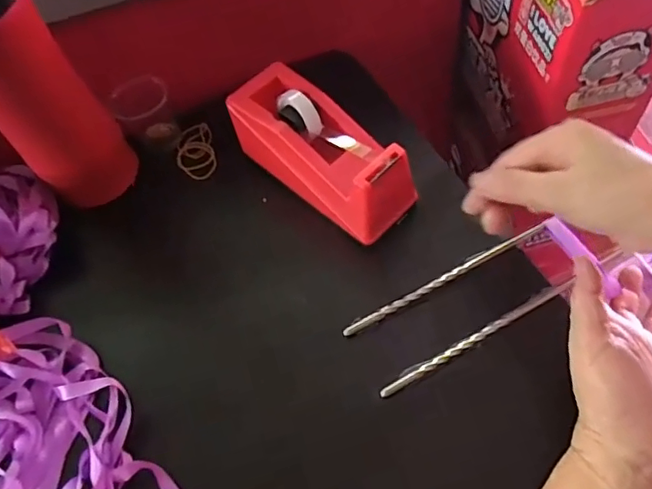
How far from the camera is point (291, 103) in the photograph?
1.284ft

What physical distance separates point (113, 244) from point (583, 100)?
0.442 m

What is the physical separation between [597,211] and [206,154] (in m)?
0.332

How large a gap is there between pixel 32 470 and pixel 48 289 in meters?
0.156

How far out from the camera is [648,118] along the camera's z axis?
4.803 ft

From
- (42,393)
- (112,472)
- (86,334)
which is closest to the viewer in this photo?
(112,472)

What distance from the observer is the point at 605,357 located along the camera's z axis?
0.929 ft

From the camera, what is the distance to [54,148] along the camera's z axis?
1.322 feet

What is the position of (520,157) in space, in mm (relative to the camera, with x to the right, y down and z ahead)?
(120, -54, 319)

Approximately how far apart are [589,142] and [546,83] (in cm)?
16.7

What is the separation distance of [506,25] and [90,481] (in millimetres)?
492

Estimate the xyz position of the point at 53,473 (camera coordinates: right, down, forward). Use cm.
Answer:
(-17.4, 14.7, 35.2)

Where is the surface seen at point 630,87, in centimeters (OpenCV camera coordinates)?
(25.9, -13.4, 43.6)

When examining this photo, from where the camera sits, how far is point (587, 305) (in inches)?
11.81

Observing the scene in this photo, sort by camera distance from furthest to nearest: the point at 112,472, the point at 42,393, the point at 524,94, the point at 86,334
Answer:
the point at 524,94 > the point at 86,334 > the point at 42,393 > the point at 112,472

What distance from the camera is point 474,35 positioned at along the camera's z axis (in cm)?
55.9

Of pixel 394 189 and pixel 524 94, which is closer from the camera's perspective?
pixel 394 189

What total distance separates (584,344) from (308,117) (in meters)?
0.241

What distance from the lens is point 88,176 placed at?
433mm

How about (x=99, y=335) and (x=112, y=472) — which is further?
(x=99, y=335)

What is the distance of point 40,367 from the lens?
38.0 cm

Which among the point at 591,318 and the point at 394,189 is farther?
the point at 394,189

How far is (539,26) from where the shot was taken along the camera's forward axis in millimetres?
426
